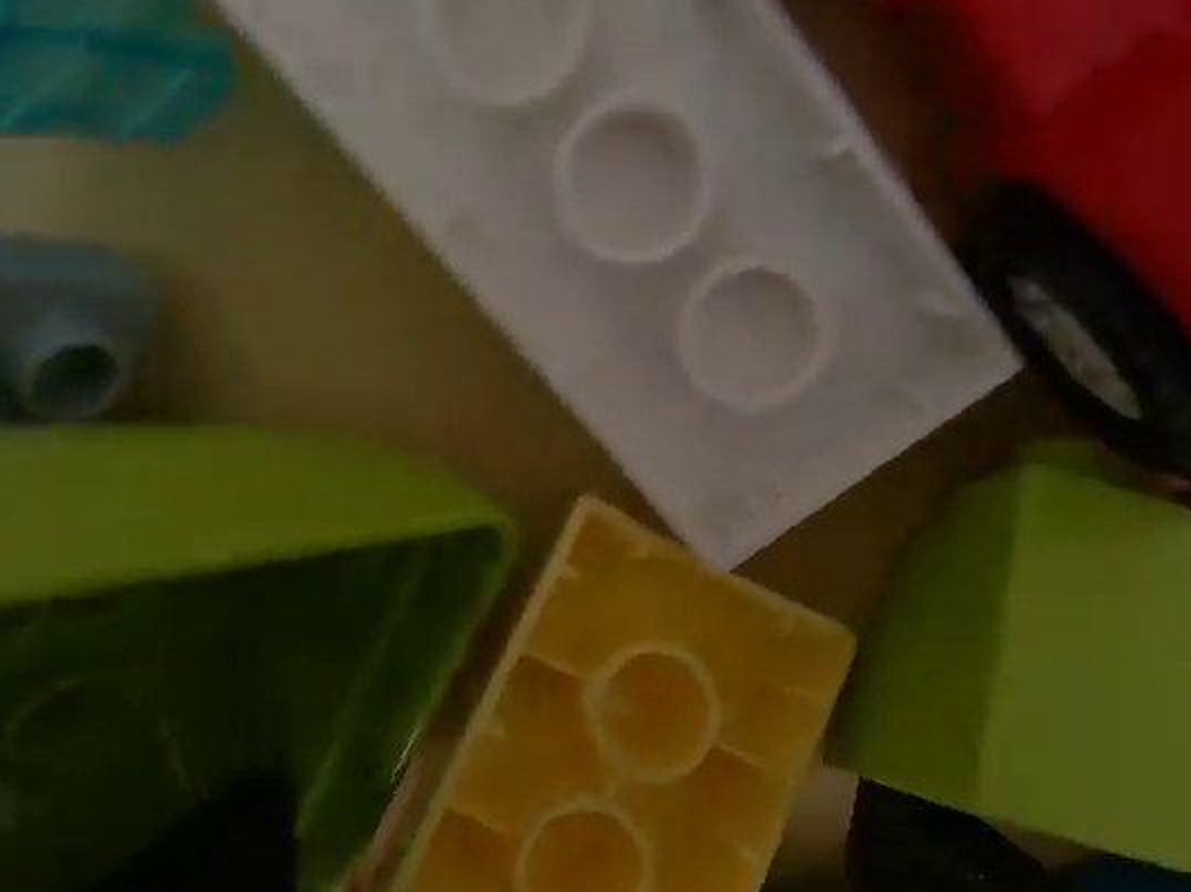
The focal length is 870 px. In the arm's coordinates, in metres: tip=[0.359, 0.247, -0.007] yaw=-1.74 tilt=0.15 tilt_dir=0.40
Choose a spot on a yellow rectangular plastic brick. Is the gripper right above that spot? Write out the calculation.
Yellow rectangular plastic brick: at (652, 712)
Going straight down, the gripper lands at: (574, 815)
Offset right in the picture ≈ 0.008 m
Offset up in the picture ≈ 0.013 m
Picture right, in the arm's axes = (cos(yaw), sin(yaw)) = (cos(-1.74), sin(-1.74)) = (-0.168, -0.986)
Picture up, in the arm's axes = (-sin(yaw), cos(yaw)) = (0.986, -0.168)
Move = offset right × picture right + offset up × picture up = 0.008 × (-0.168, -0.986) + 0.013 × (0.986, -0.168) = (0.011, -0.010) m
Target = tip + move = (0.359, 0.247) + (0.011, -0.010) = (0.370, 0.237) m
Distance to move = √(0.011² + (-0.010)²) = 0.015 m
Lined up (within 0.02 m)? 0.015 < 0.02, so yes
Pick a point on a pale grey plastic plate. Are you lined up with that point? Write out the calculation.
Pale grey plastic plate: at (719, 293)
Going straight down, the gripper lands at: (574, 815)
Offset right in the picture ≈ 0.014 m
Offset up in the picture ≈ 0.056 m
Picture right, in the arm's axes = (cos(yaw), sin(yaw)) = (cos(-1.74), sin(-1.74)) = (-0.168, -0.986)
Picture up, in the arm's axes = (-sin(yaw), cos(yaw)) = (0.986, -0.168)
Move = offset right × picture right + offset up × picture up = 0.014 × (-0.168, -0.986) + 0.056 × (0.986, -0.168) = (0.053, -0.023) m
Target = tip + move = (0.359, 0.247) + (0.053, -0.023) = (0.412, 0.224) m
Distance to move = √(0.053² + (-0.023)²) = 0.058 m
Lined up (within 0.02 m)? 0.058 ≥ 0.02, so no
